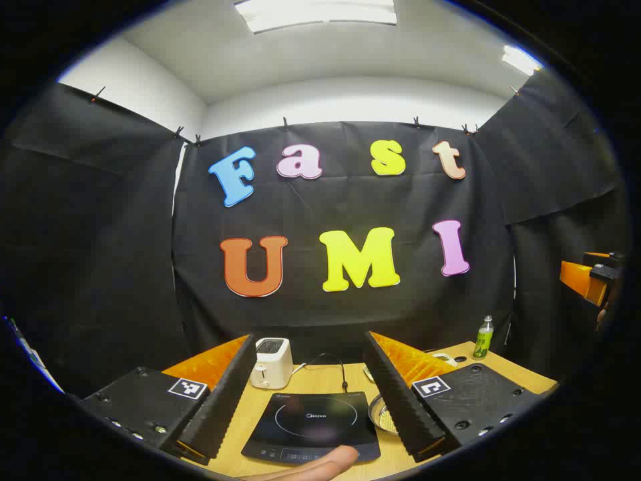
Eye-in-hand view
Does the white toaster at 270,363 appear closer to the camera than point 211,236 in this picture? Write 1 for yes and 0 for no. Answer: 1
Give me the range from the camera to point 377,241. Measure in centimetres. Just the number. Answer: 92.9
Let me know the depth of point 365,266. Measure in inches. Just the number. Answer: 35.7
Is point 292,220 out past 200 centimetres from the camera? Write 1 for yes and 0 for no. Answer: 0
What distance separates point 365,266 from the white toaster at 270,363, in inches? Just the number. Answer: 23.1
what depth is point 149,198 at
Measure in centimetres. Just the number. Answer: 76.5
